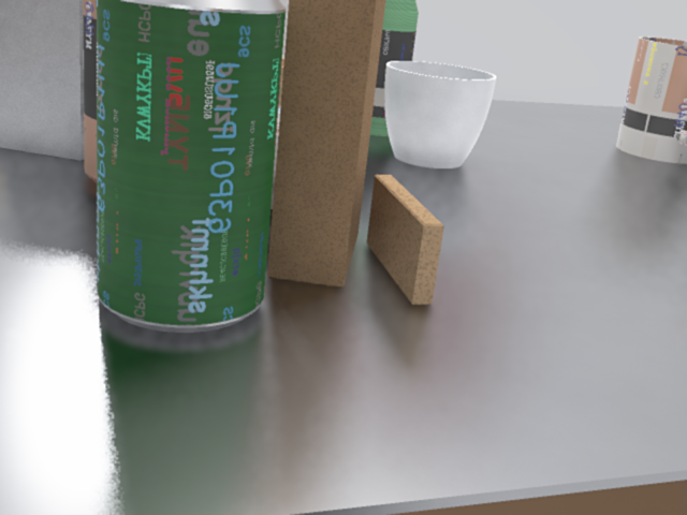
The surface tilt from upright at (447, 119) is 9 deg.
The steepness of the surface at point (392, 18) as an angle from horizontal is 90 deg.
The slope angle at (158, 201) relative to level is 90 deg.
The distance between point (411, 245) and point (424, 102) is 229 mm.
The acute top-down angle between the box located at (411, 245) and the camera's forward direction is 16 deg.
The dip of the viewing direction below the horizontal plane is 21 deg.
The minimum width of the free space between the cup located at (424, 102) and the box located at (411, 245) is 165 mm.
